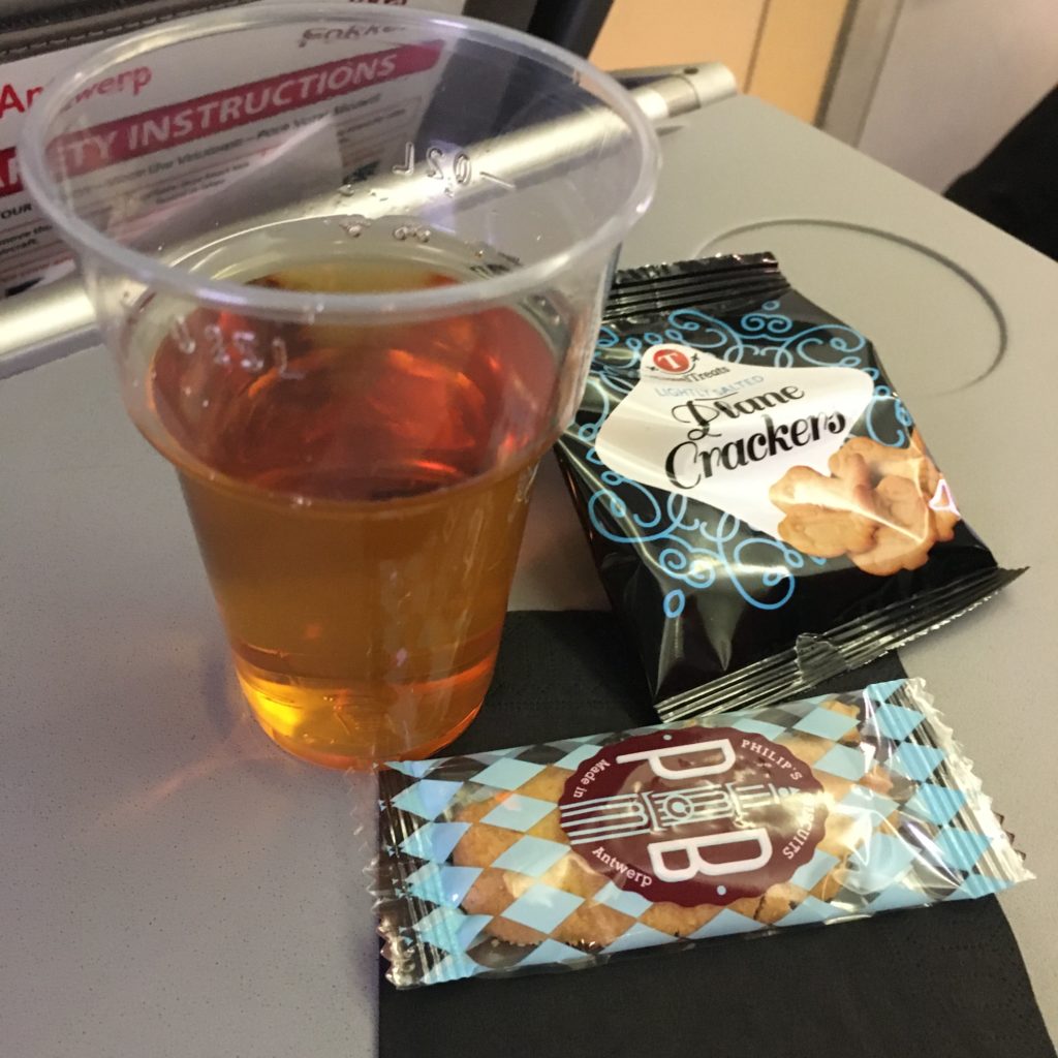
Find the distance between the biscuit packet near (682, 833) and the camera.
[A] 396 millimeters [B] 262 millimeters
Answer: B
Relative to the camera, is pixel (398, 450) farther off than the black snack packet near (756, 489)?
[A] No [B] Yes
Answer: A
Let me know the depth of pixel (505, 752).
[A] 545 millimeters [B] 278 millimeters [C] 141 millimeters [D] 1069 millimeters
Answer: B
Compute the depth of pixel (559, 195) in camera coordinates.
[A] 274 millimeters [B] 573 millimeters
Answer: A
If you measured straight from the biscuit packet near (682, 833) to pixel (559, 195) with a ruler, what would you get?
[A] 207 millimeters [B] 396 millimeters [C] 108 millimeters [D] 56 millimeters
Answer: C
